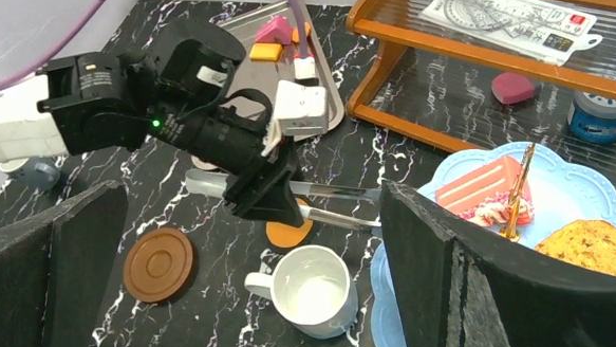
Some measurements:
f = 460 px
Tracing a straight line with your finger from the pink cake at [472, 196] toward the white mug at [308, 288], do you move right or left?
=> left
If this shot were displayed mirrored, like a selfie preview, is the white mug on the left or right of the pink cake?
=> right
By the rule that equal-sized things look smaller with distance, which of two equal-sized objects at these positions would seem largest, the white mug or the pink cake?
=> the pink cake
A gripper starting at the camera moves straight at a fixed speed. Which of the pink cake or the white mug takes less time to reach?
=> the pink cake
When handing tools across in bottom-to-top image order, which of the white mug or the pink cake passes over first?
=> the white mug
